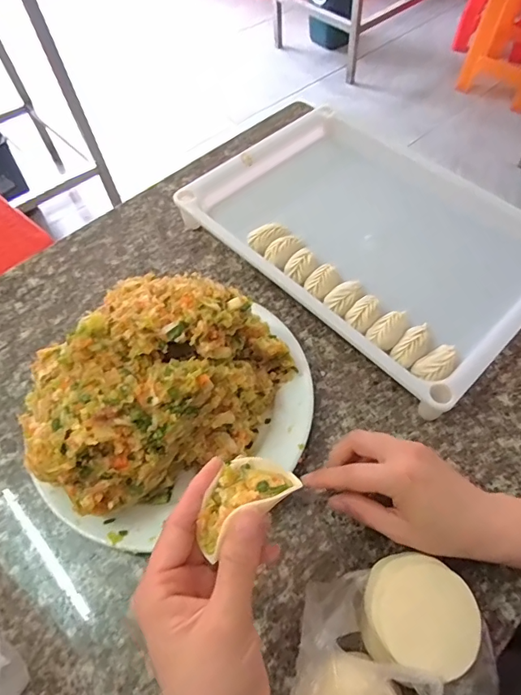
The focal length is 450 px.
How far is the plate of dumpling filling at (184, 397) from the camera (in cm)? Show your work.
Endpoints: (20, 415), (314, 415)
Real size ≈ 23.8 cm
Size in pixels = 314 - 20 = 294 px
Distance = focal length * real size / size in pixels = 450 * 23.8 / 294 = 36.4 cm
